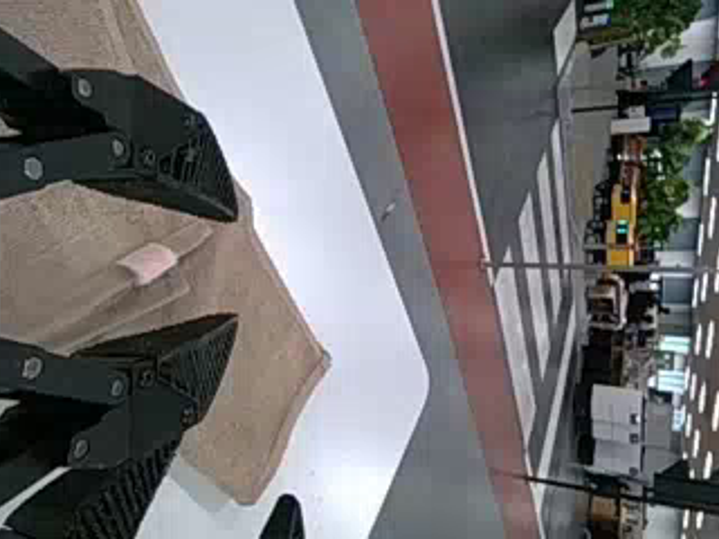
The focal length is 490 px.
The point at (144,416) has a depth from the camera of 0.21 m.
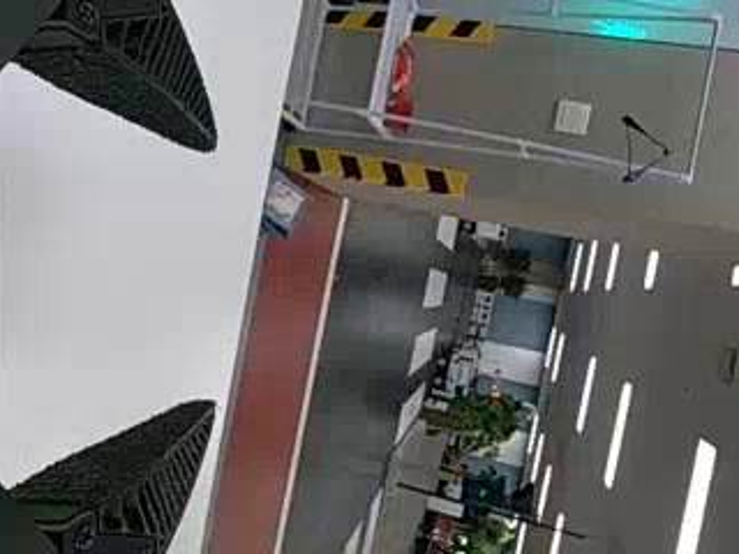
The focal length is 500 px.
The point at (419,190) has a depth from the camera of 2.07 m.
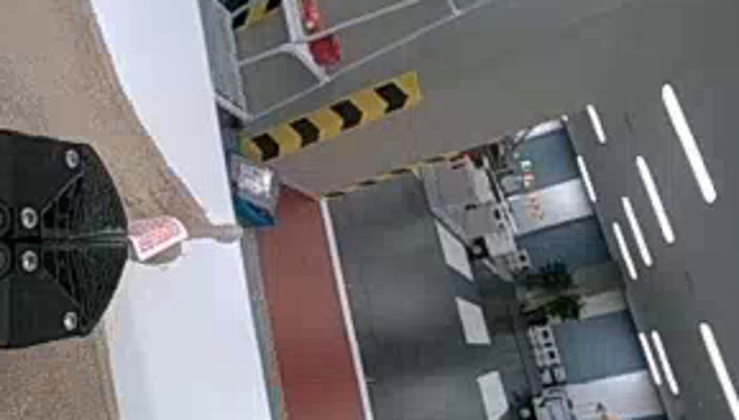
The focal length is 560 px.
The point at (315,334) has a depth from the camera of 2.58 m.
